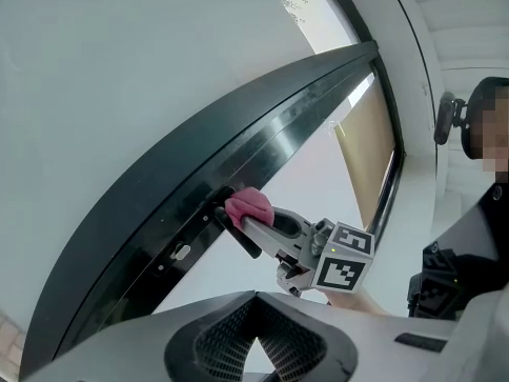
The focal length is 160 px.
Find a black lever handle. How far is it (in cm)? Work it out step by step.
Location: (249, 245)
Opposite edges: (215, 208), (259, 256)
Span in pixels = √((259 − 215)² + (256 − 208)²) = 65 px
True span ≈ 11.4 cm
Depth = focal length × true span / span in pixels = 160 × 11.4 / 65 = 28.1 cm
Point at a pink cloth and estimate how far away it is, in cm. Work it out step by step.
Location: (249, 201)
Opposite edges: (231, 219), (268, 201)
Span in pixels = √((268 − 231)² + (219 − 201)²) = 41 px
True span ≈ 6.8 cm
Depth = focal length × true span / span in pixels = 160 × 6.8 / 41 = 26.5 cm
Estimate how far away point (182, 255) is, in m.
0.250
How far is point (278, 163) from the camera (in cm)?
34.7
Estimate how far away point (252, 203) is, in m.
0.261
